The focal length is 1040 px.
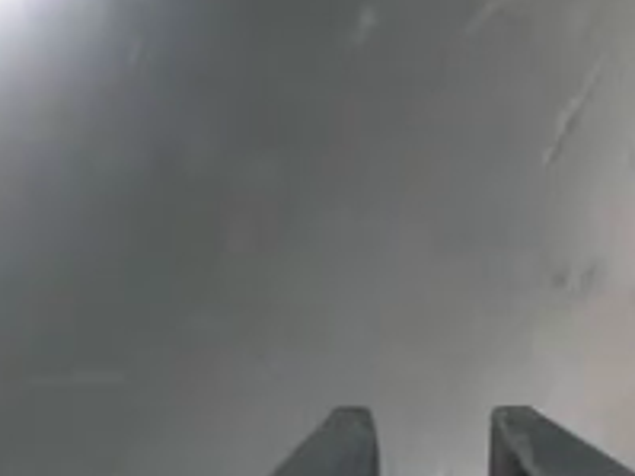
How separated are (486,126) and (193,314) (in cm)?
7.6

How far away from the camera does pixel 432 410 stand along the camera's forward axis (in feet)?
0.636

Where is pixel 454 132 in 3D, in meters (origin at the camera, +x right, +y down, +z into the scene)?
(0.031, -0.023, 0.230)

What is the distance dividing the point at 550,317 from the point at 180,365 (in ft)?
0.247

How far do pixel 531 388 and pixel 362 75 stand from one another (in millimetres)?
91

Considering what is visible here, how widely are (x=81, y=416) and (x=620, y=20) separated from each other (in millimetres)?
148

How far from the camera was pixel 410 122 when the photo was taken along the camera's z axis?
0.769 feet

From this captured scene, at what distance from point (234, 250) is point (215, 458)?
1.89 inches

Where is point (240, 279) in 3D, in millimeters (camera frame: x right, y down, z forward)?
(-16, 9, 221)

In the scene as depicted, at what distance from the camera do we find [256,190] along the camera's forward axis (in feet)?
0.767

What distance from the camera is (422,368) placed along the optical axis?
0.199 metres

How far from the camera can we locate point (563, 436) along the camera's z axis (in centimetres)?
9.6

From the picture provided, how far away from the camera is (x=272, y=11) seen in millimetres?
266

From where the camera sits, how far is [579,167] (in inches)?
8.54

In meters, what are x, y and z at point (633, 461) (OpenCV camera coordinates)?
(0.056, 0.039, 0.179)

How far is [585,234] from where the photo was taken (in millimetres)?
207

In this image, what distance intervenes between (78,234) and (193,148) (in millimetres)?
33

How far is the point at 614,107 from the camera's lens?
0.734 ft
